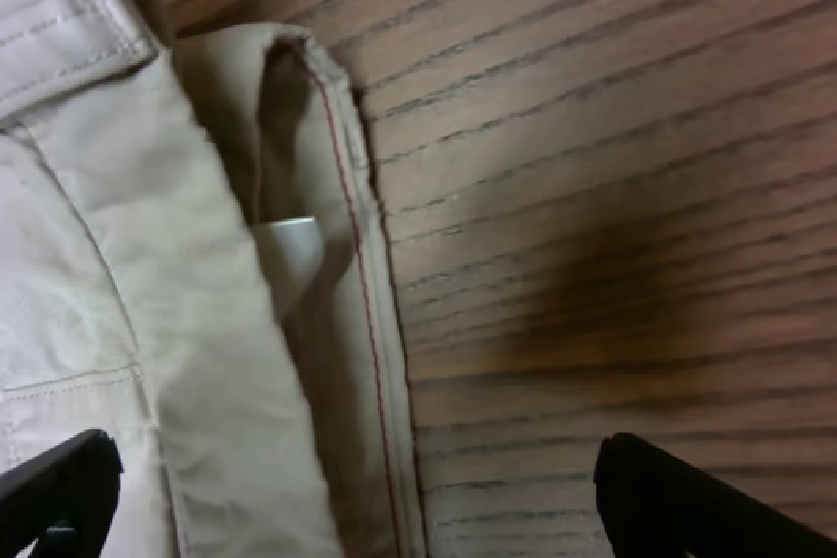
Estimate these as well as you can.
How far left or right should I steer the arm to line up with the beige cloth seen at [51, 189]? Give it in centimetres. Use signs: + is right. -6
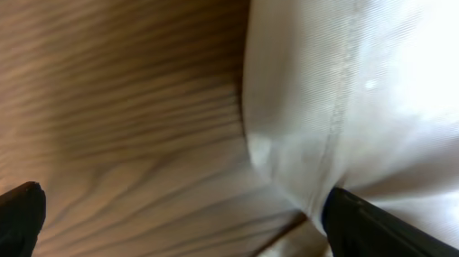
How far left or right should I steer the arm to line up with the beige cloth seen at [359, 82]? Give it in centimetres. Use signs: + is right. +6
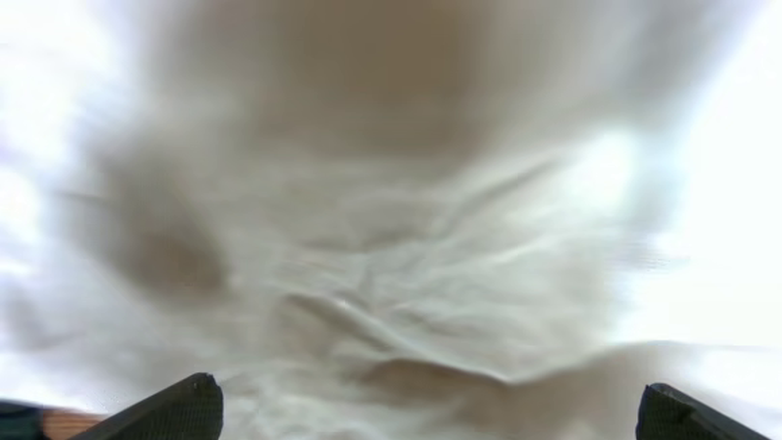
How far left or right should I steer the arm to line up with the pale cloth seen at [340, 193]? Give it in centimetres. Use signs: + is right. -2
